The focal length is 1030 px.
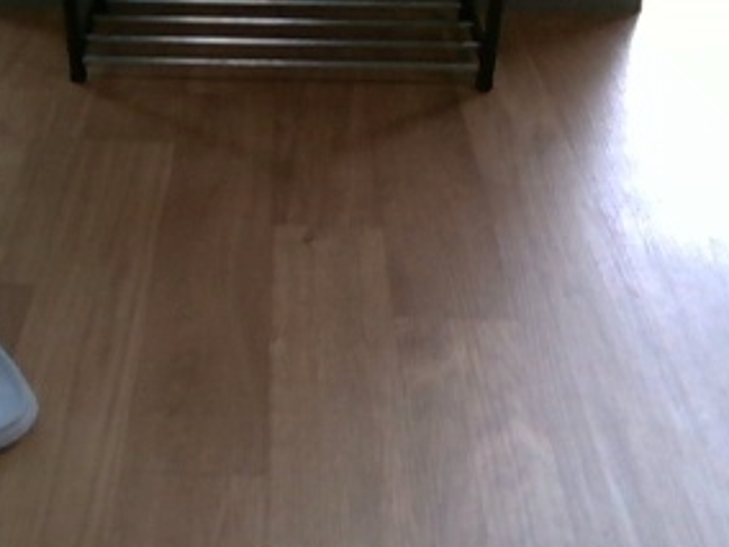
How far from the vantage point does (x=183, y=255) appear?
0.916m

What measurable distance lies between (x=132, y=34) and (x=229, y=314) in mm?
563

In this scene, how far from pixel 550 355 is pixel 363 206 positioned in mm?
248

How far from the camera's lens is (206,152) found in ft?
3.469

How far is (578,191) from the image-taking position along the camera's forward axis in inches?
40.96

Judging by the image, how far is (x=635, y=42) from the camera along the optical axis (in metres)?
1.317

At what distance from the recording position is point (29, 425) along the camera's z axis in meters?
0.743

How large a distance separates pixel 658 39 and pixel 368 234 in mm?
583

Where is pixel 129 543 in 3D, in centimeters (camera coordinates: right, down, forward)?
(-15.6, 17.8, 68.1)

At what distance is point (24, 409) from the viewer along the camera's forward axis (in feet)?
2.442

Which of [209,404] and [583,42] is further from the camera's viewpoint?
[583,42]

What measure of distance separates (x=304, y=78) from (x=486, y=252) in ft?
1.227

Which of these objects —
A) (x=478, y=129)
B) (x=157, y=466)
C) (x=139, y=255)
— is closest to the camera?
(x=157, y=466)

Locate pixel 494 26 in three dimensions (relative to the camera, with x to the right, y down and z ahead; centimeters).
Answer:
(15.3, -29.4, 121.8)

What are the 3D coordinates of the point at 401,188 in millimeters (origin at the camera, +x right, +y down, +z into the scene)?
(35, -85, 1026)

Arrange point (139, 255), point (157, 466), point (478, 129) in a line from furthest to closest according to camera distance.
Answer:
point (478, 129) > point (139, 255) > point (157, 466)

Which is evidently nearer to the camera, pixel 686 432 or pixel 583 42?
pixel 686 432

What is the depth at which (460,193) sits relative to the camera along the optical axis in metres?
1.024

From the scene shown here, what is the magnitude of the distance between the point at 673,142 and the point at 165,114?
551 mm

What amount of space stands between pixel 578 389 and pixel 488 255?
6.76 inches

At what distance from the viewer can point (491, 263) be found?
0.940 m

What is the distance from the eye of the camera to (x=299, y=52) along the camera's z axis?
1254mm
